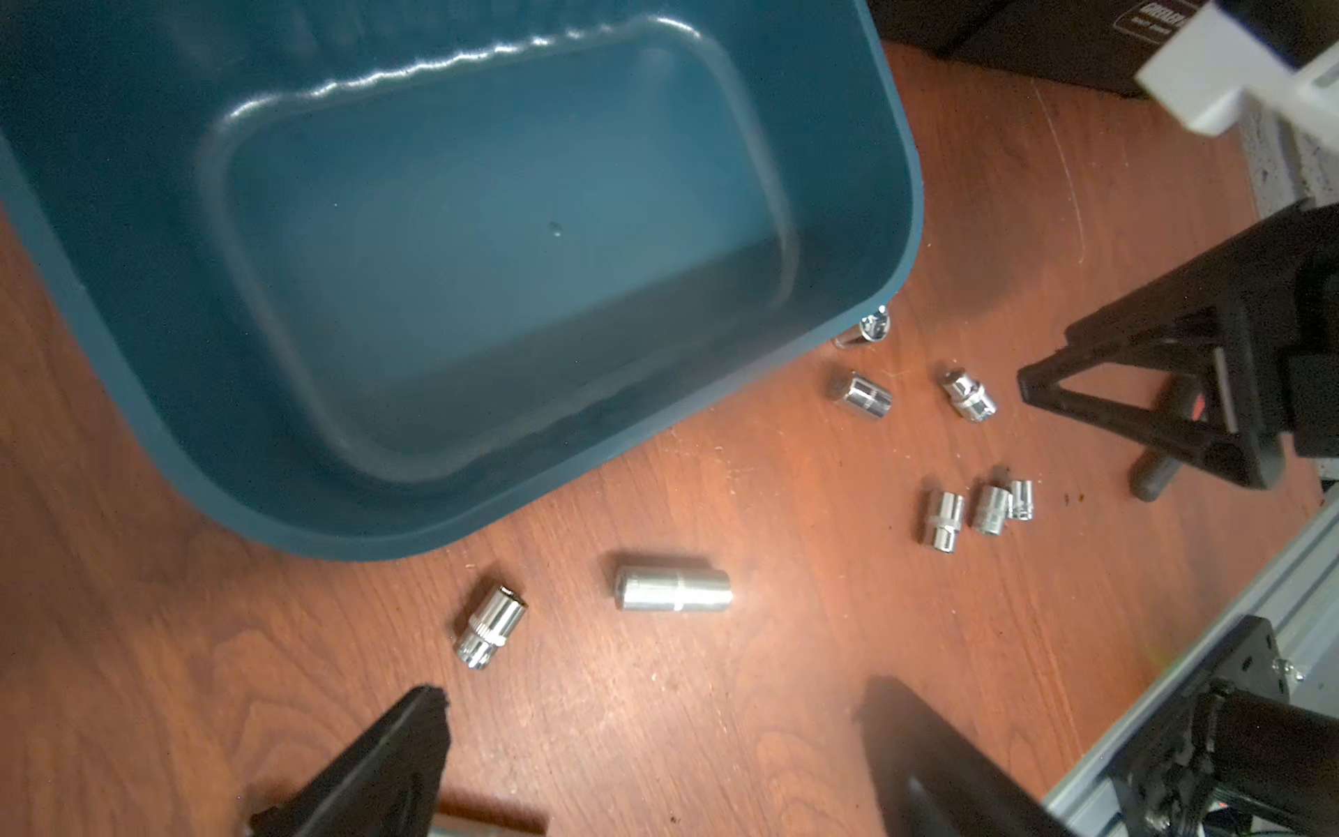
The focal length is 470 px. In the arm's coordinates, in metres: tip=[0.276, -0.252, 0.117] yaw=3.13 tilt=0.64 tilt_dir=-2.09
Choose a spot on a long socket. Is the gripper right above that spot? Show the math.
Long socket: pixel (674, 588)
Going straight down, the gripper lands at: (575, 576)
Gap right in the image ≈ 0.038 m
Gap up in the image ≈ -0.005 m
Image right, in the arm's axes = (cos(yaw), sin(yaw)) = (cos(3.13), sin(3.13)) = (-1.000, 0.012)
Image up, in the arm's axes = (-sin(yaw), cos(yaw)) = (-0.012, -1.000)
Move = gap right × image right + gap up × image up = 0.038 × (-1.000, 0.012) + (-0.005) × (-0.012, -1.000) = (-0.038, 0.005) m
Target = tip + move = (0.276, -0.252) + (-0.038, 0.005) = (0.238, -0.247) m
Distance to move = √((-0.038)² + 0.005²) = 0.038 m
Lined up (within 0.02 m)? 0.038 ≥ 0.02, so no
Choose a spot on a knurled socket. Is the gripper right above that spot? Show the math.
Knurled socket: pixel (492, 626)
Going straight down, the gripper lands at: (575, 576)
Gap right in the image ≈ -0.032 m
Gap up in the image ≈ -0.010 m
Image right, in the arm's axes = (cos(yaw), sin(yaw)) = (cos(3.13), sin(3.13)) = (-1.000, 0.012)
Image up, in the arm's axes = (-sin(yaw), cos(yaw)) = (-0.012, -1.000)
Move = gap right × image right + gap up × image up = -0.032 × (-1.000, 0.012) + (-0.010) × (-0.012, -1.000) = (0.032, 0.010) m
Target = tip + move = (0.276, -0.252) + (0.032, 0.010) = (0.308, -0.242) m
Distance to move = √(0.032² + 0.010²) = 0.034 m
Lined up (within 0.02 m)? 0.034 ≥ 0.02, so no
